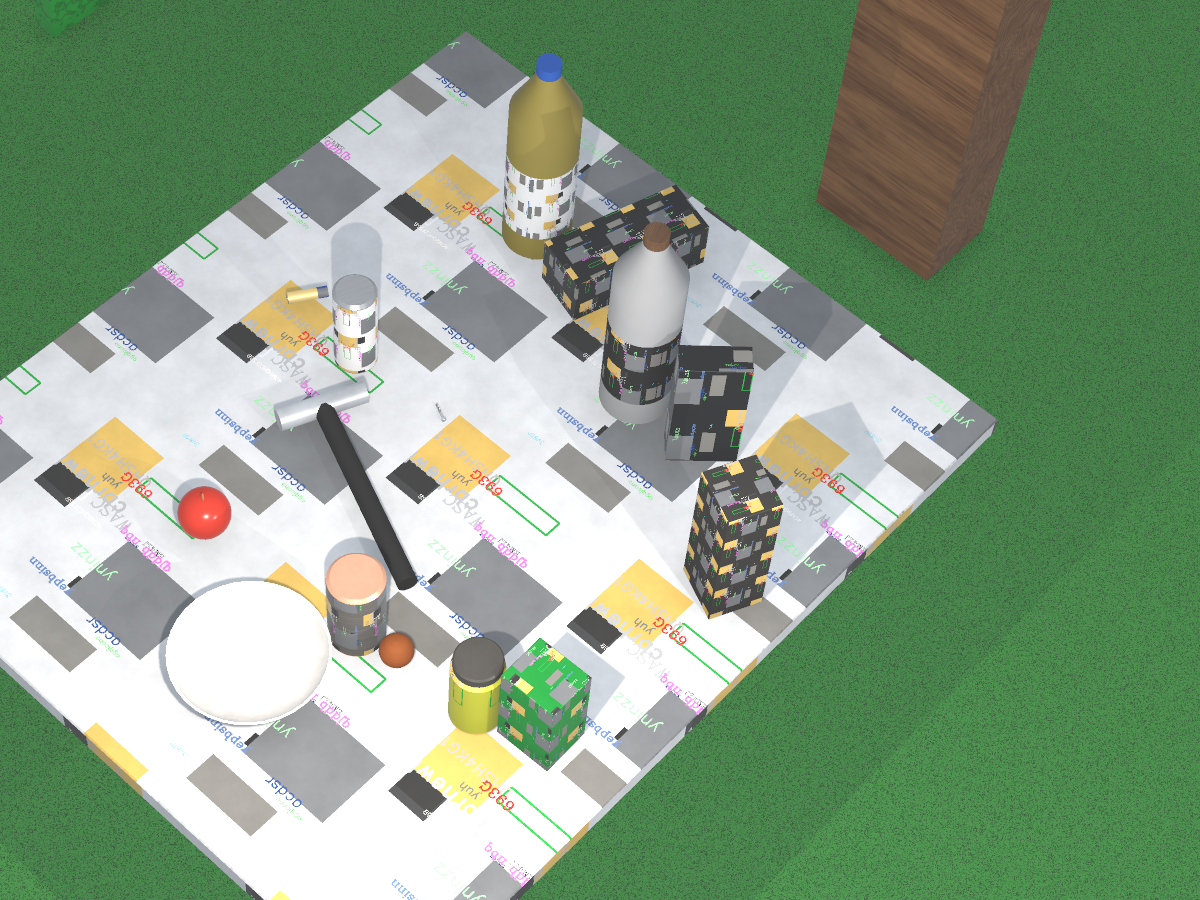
1. Kindly provide the distance between the bottle located at <643, 328> and the battery located at <307, 294>. Use m. Number only.
0.46
2. How far is the jar located at <475, 685> away from the point at <380, 414> in m? Number only.
0.45
3. Camera-to-jar located at <475, 685> range in m? Number only.
2.76
4. What is the distance between the camera and the battery located at <307, 294> in m? Number only.
3.15
5. depth of the point at <380, 414>
Use m. Number only.
3.08
6. What's the camera's distance to the point at <704, 522> in m? Number only.
2.86
7. Please compare the point at <58, 330> and the bottle located at <643, 328> and say which is nearer to the camera.
bottle located at <643, 328>
